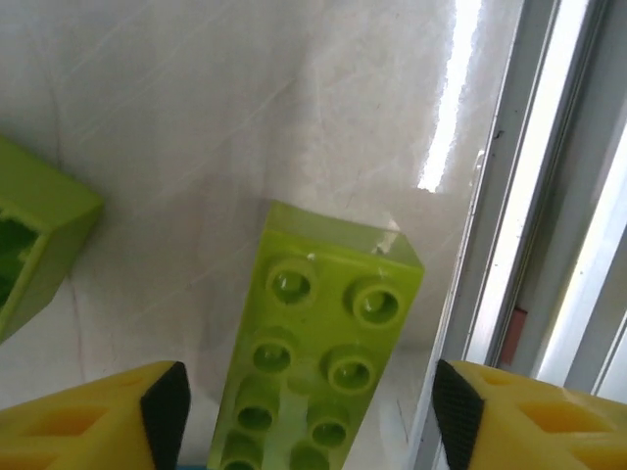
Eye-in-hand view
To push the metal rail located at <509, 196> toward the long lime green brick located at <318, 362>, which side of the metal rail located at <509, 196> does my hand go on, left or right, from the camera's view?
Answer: right
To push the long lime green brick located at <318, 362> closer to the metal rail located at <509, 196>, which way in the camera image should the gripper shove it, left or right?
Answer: right
